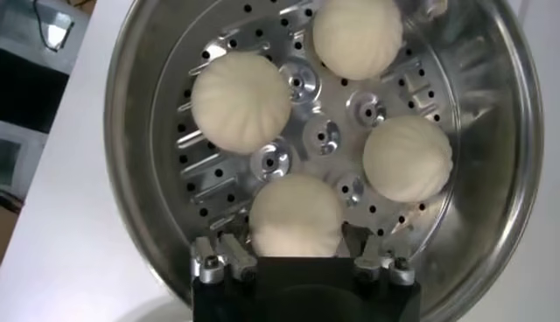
quick q: the point at [307, 191] under 500 millimeters from the cam? (Y/N) Y
How far apart, point to point, are the point at [472, 229] and the point at [228, 81] in millimeters? Tell me briefly. Straight line: 218 millimeters.
Report the depth value at the point at [472, 97]. Use millimeters. Tell me briefly. Around 248 millimeters.
Camera distance of the point at [535, 28] in millimeters? Tell me briefly. Somewhere near 440 millimeters.
Camera distance of the point at [255, 52] in millimeters? Tell me briefly. The point at [255, 52] sits about 240 millimeters away.
The point at [163, 31] and the point at [472, 229]: which is further from the camera? Tell me briefly. The point at [472, 229] is farther.
depth from camera for the point at [228, 81]
Use millimeters. Tell me briefly. Approximately 190 millimeters.
